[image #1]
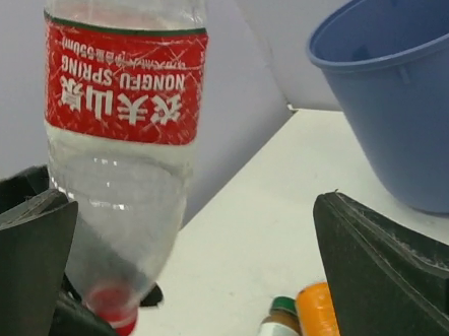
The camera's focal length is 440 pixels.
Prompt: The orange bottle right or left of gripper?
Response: right

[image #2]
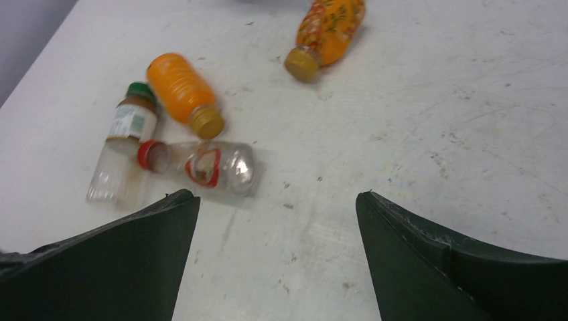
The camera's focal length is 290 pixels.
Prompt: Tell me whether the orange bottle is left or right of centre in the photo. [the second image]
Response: left

